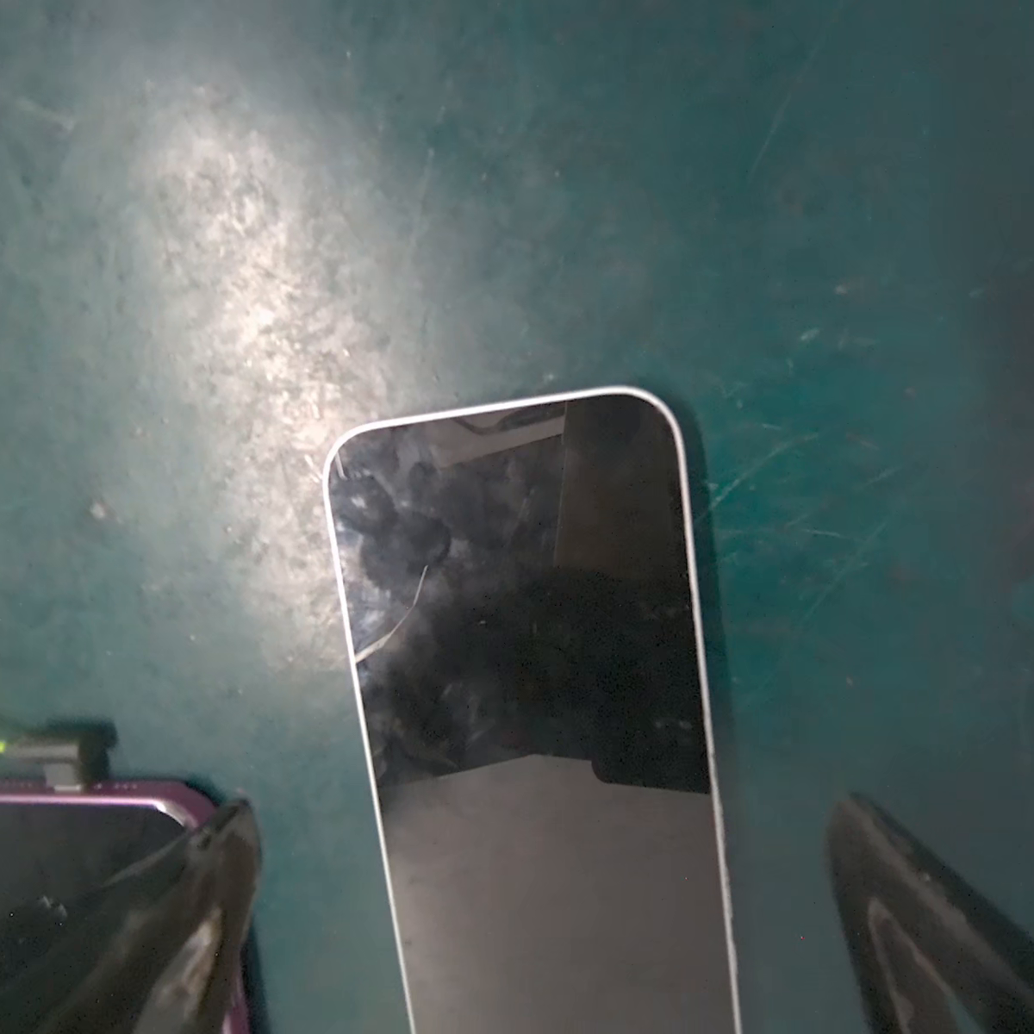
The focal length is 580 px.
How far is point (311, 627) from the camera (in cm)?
13.4
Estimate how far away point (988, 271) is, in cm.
11.1
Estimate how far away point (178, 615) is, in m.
0.137
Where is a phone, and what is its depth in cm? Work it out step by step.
Position in the image: (512, 519)
Edge pixels: (366, 741), (709, 706)
Size in the image = sqrt((709 - 366)**2 + (741 - 706)**2) = 345 px
Real size ~ 7.8 cm
Distance = focal length * real size / size in the image = 580 * 7.8 / 345 = 13.1 cm
